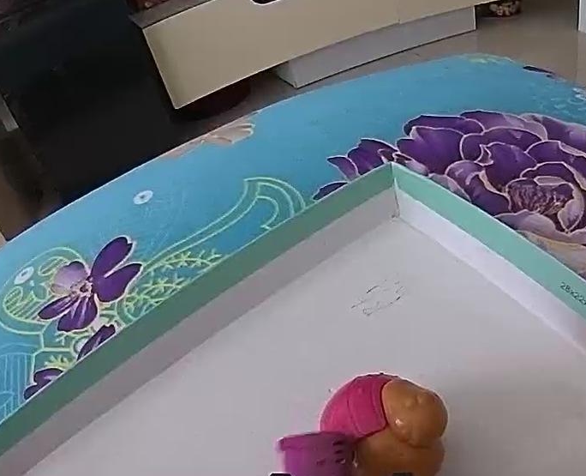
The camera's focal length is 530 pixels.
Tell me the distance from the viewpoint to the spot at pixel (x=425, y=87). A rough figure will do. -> 0.36 m
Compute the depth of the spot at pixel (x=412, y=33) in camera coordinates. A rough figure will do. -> 1.44 m
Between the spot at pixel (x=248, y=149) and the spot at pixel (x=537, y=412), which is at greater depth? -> the spot at pixel (x=248, y=149)
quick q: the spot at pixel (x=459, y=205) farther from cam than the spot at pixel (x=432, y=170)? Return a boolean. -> false
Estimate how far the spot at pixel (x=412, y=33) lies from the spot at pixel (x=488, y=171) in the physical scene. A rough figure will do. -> 1.33 m
